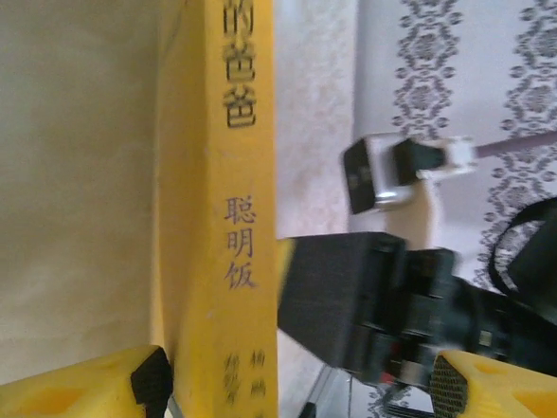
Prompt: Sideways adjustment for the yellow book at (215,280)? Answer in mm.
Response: left: 15 mm

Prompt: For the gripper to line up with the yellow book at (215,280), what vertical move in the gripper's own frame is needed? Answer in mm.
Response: up: 35 mm

